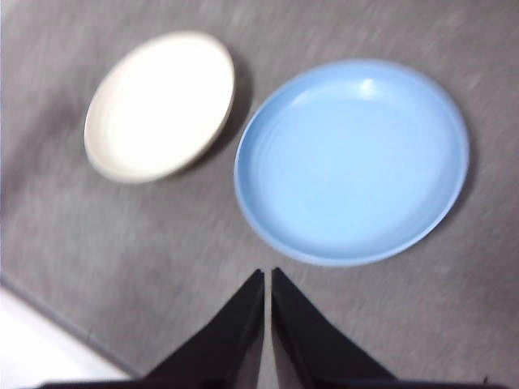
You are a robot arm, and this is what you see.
Not the length, the width: how wide is the blue plate at (352,164)?
Answer:
roughly 199mm
What's the z-distance of the blue plate at (352,164) from the camera?
Answer:
Approximately 339mm.
How far is it from the blue plate at (352,164) over to the white plate at (159,109)?
Answer:
252mm or so.
